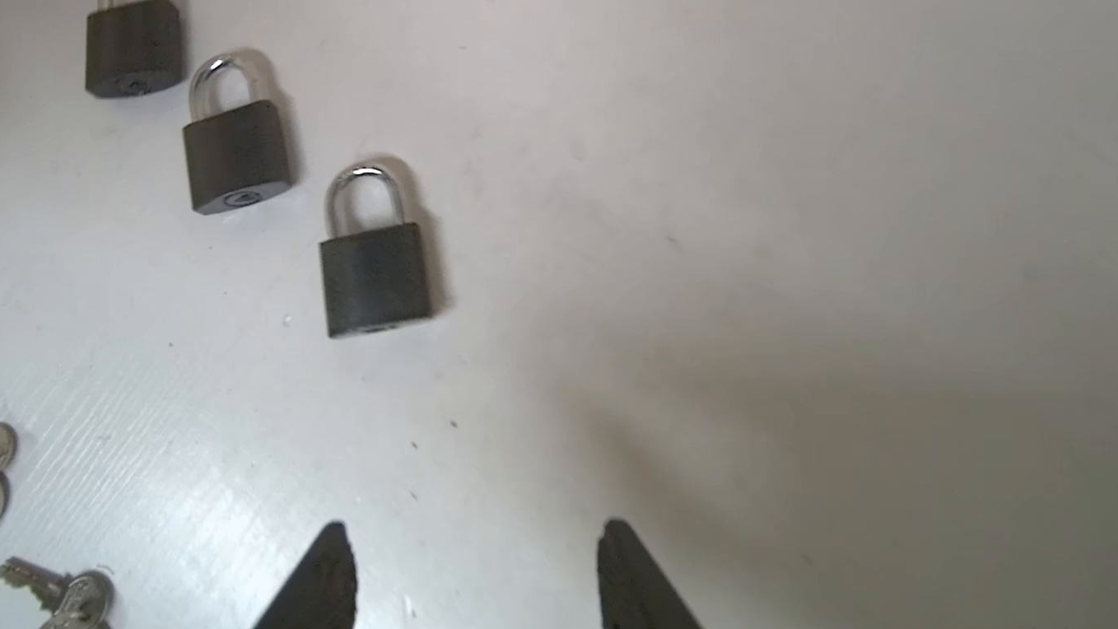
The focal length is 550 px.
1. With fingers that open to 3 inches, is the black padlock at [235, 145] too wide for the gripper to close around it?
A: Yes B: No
B: No
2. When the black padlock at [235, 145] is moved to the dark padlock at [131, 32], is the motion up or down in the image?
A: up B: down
A: up
